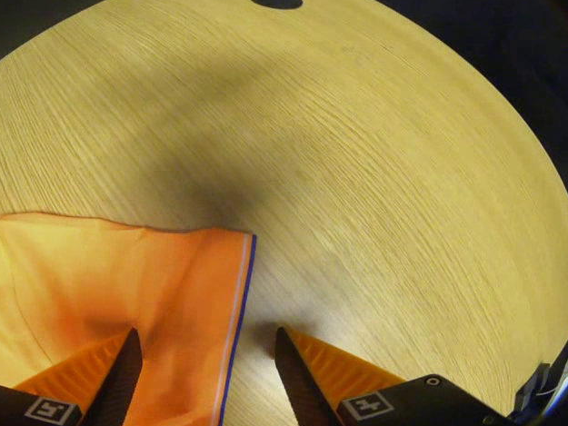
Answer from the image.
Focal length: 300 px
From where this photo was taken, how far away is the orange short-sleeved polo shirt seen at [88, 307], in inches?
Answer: Somewhere near 4.7 inches.
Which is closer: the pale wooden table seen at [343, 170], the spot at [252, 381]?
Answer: Pretty sure it's the spot at [252, 381].
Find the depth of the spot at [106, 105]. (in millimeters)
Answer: Estimated at 148 millimeters.
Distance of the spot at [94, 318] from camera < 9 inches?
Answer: Yes.
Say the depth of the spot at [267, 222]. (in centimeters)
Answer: Roughly 15.2 centimeters.
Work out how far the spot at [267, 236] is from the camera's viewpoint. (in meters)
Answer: The spot at [267, 236] sits about 0.150 meters away.
